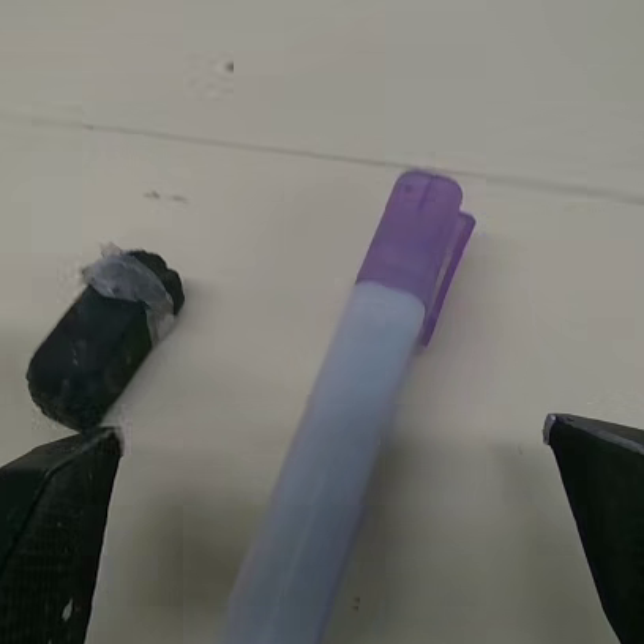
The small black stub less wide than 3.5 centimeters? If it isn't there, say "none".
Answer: Yes.
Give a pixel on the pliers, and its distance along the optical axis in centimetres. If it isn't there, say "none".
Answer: none
